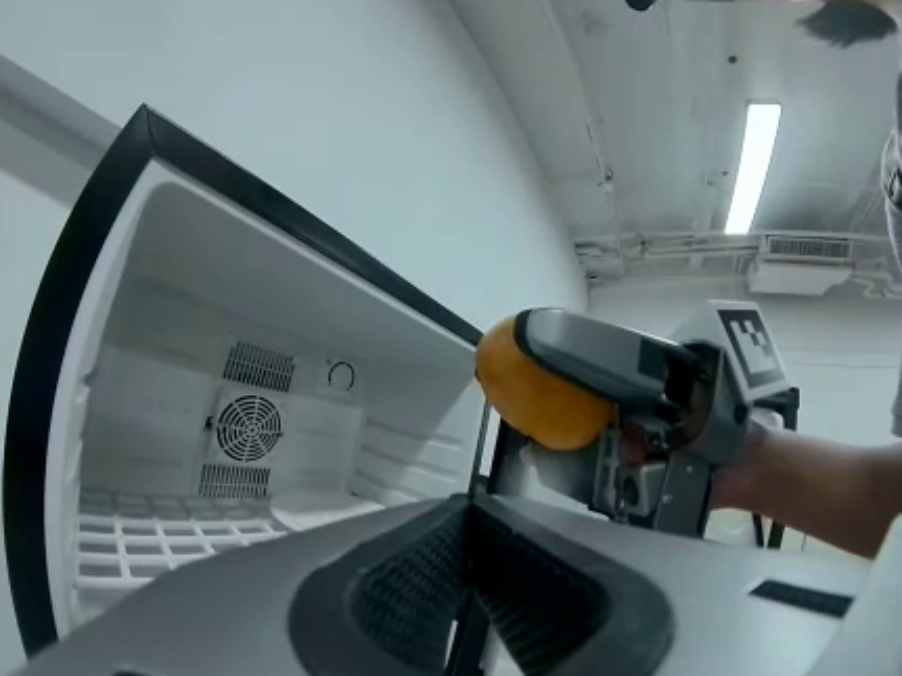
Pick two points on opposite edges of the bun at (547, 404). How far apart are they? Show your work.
Real size ≈ 8.5 cm
Endpoints: (479, 343), (590, 442)
Apparent size = sqrt((590 - 479)^2 + (442 - 343)^2) = 149 px
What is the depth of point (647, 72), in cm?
138.2
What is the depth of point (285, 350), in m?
0.381
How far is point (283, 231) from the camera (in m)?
0.171
